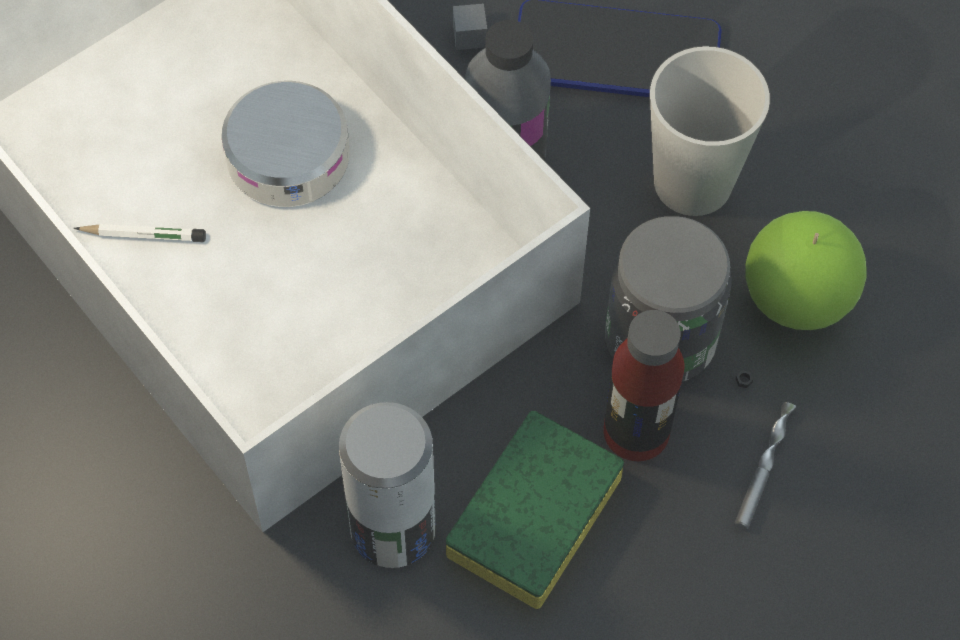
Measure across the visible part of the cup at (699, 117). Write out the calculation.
Actual size ≈ 11.5 cm
Edge pixels: (662, 200), (730, 51)
Size in pixels = √((730 − 662)² + (200 − 51)²) = 164 px
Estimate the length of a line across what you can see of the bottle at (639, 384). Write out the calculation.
Actual size ≈ 4.2 cm
Edge pixels: (610, 379), (679, 391)
Size in pixels = √((679 − 610)² + (391 − 379)²) = 70 px
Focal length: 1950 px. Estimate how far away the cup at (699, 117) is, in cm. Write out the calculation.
Distance = focal length × actual size ÷ size in pixels = 1950 × 11.5 ÷ 164 = 136.7 cm
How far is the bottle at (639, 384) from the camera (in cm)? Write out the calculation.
Distance = focal length × actual size ÷ size in pixels = 1950 × 4.2 ÷ 70 = 117.0 cm
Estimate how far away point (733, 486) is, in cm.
123.2
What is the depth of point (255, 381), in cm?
126.1
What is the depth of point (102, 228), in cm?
130.5
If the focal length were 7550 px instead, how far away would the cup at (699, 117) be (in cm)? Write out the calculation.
Distance = focal length × actual size ÷ size in pixels = 7550 × 11.5 ÷ 164 = 529.4 cm
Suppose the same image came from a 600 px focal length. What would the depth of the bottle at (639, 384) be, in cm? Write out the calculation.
Distance = focal length × actual size ÷ size in pixels = 600 × 4.2 ÷ 70 = 36.0 cm
